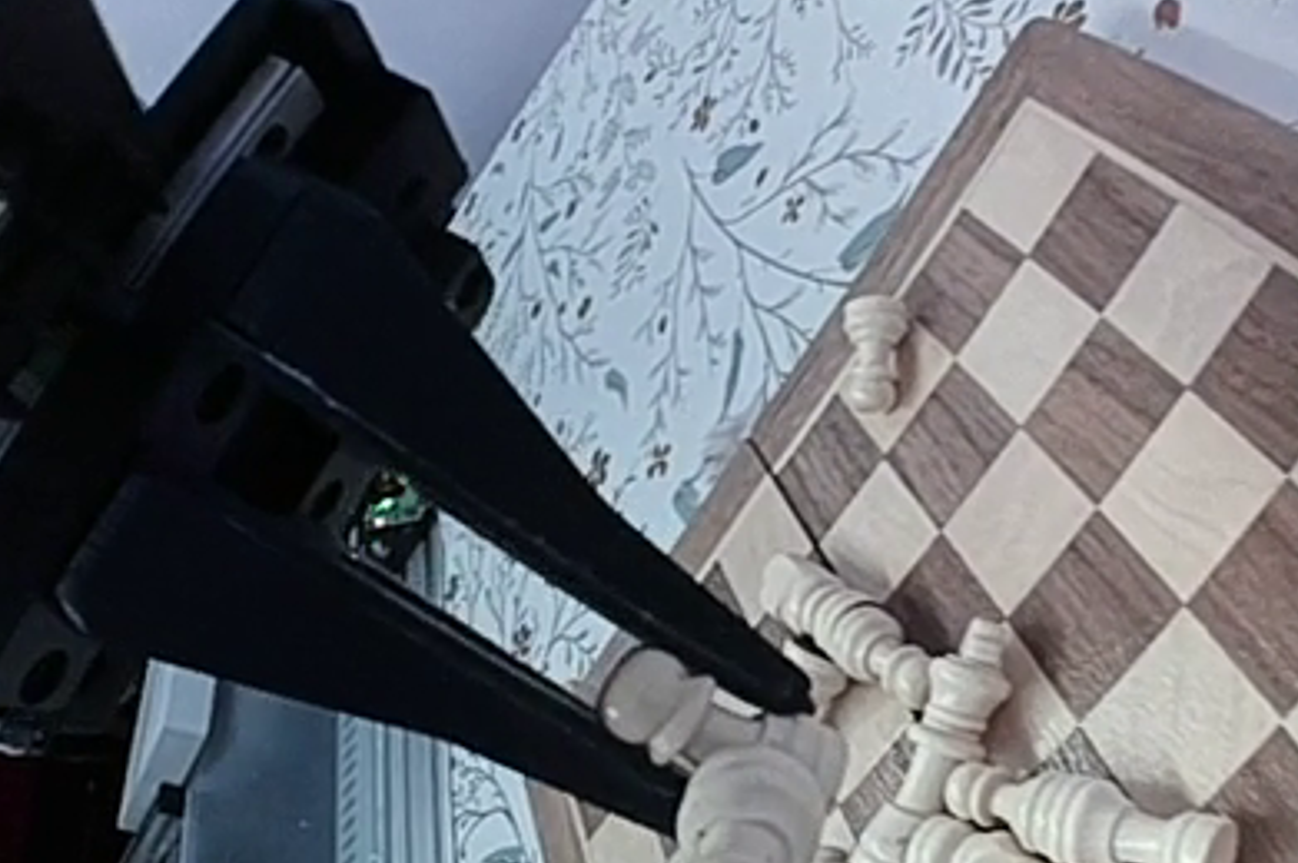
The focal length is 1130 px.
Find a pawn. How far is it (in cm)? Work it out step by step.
Pixel: (878, 320)
Edge pixels: (868, 413), (877, 298)
Size in the image = sqrt((877 - 868)^2 + (413 - 298)^2) = 115 px
Physical size: about 2.8 cm
Depth = focal length * physical size / size in the image = 1130 * 2.8 / 115 = 27.5 cm
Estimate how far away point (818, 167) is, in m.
0.383
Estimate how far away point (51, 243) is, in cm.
8.1
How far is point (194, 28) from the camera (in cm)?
70.6
